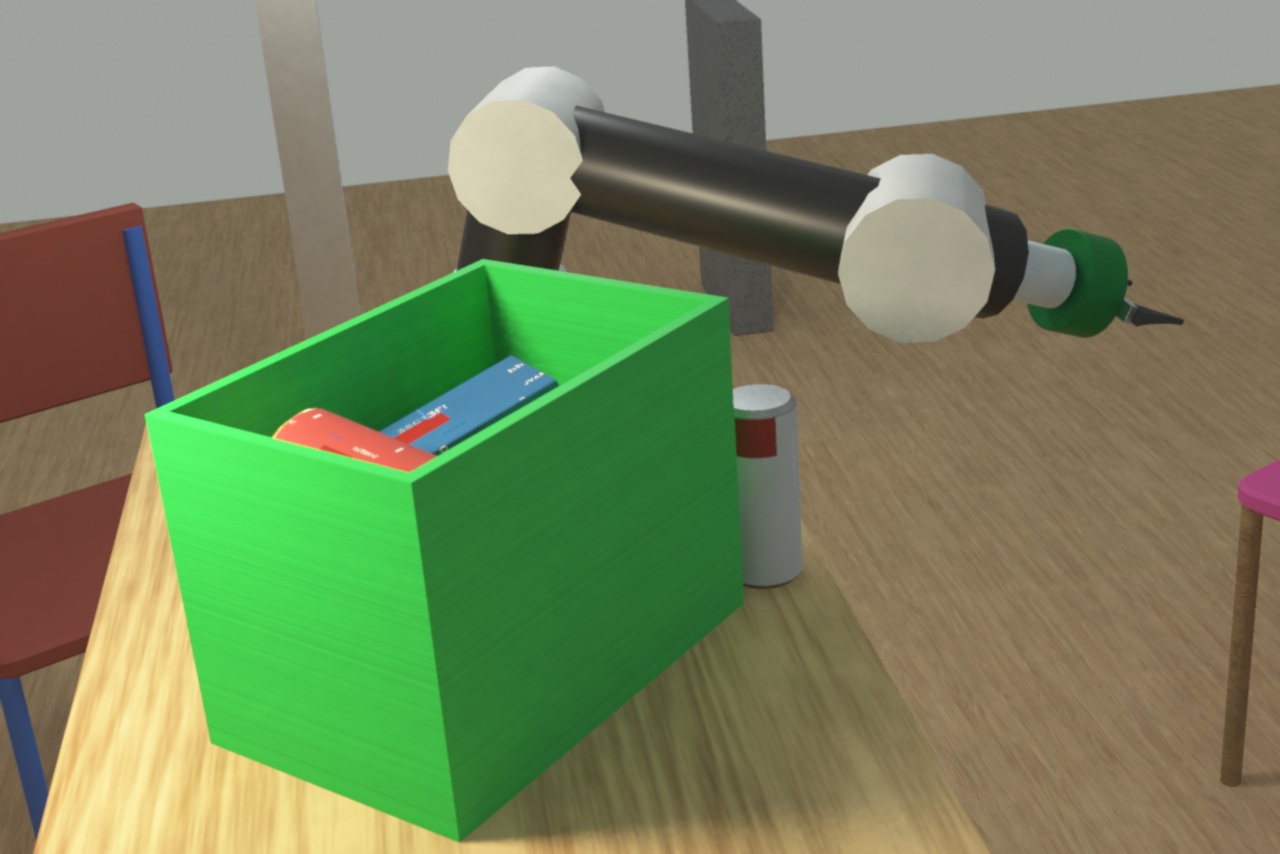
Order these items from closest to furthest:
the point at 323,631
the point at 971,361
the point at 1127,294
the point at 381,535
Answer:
the point at 381,535 → the point at 323,631 → the point at 971,361 → the point at 1127,294

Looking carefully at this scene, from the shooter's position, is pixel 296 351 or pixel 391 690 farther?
pixel 296 351

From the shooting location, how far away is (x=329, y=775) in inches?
39.25

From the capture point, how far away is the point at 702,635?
1131 mm

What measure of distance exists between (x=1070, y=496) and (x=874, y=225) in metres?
2.161

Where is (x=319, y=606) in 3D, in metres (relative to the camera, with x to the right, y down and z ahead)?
(-0.175, 0.098, 0.943)

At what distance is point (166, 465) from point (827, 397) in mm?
2881

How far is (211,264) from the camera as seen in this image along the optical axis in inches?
196.72

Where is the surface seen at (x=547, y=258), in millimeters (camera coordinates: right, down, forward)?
(-76, -138, 1410)

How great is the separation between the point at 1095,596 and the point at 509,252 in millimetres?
1797

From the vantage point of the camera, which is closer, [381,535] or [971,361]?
[381,535]

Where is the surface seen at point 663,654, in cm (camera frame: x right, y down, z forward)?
(1.5, 14.5, 109.4)

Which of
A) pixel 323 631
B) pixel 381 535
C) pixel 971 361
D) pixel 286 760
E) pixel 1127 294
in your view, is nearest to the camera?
pixel 381 535

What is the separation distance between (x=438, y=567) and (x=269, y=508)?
0.111 metres

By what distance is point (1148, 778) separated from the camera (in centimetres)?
243.1

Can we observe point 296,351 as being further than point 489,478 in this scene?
Yes

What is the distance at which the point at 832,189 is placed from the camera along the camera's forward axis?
1.263 metres

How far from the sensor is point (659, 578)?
42.29 inches

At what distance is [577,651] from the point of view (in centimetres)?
101.2

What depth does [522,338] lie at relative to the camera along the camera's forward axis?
46.69 inches

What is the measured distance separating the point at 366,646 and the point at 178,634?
0.306m

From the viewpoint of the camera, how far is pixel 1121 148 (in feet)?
17.941

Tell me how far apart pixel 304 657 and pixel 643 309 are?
0.316m
